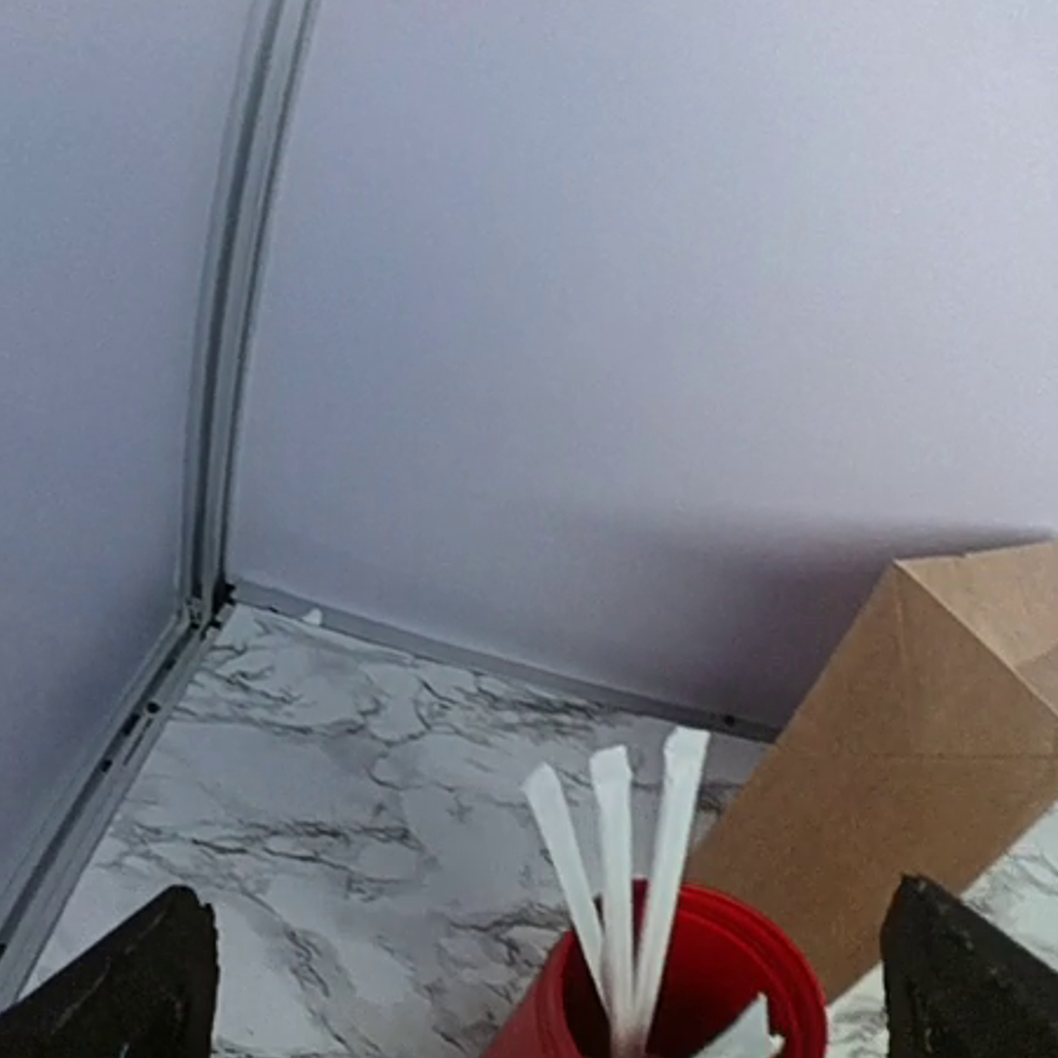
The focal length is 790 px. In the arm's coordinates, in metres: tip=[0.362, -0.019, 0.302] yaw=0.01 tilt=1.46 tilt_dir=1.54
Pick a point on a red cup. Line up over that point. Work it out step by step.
Red cup: pixel (730, 955)
Where the gripper would land: below the image
Offset right in the image ≈ 0.129 m
Offset up in the image ≈ 0.098 m
Image right, in the arm's axes = (cos(yaw), sin(yaw)) = (cos(0.01), sin(0.01)) = (1.000, 0.010)
Image up, in the arm's axes = (-sin(yaw), cos(yaw)) = (-0.010, 1.000)
Move = offset right * image right + offset up * image up = 0.129 * (1.000, 0.010) + 0.098 * (-0.010, 1.000) = (0.128, 0.099) m
Goal = tip + move = (0.362, -0.019) + (0.128, 0.099) = (0.490, 0.080) m
Distance to move = sqrt(0.128^2 + 0.099^2) = 0.162 m
Lined up before the move (within 0.02 m)? 0.162 >= 0.02, so no
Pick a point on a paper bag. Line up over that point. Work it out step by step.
Paper bag: pixel (977, 686)
Where the gripper would land: below the image
Offset right in the image ≈ 0.195 m
Offset up in the image ≈ 0.151 m
Image right, in the arm's axes = (cos(yaw), sin(yaw)) = (cos(0.01), sin(0.01)) = (1.000, 0.010)
Image up, in the arm's axes = (-sin(yaw), cos(yaw)) = (-0.010, 1.000)
Move = offset right * image right + offset up * image up = 0.195 * (1.000, 0.010) + 0.151 * (-0.010, 1.000) = (0.193, 0.153) m
Goal = tip + move = (0.362, -0.019) + (0.193, 0.153) = (0.555, 0.134) m
Distance to move = sqrt(0.193^2 + 0.153^2) = 0.246 m
Lined up before the move (within 0.02 m)? 0.246 >= 0.02, so no
